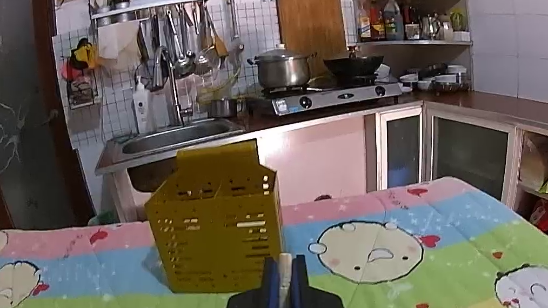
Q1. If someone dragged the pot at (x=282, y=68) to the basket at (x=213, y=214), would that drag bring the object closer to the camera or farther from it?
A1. closer

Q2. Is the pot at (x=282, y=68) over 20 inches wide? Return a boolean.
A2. False

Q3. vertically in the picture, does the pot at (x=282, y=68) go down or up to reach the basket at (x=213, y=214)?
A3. down

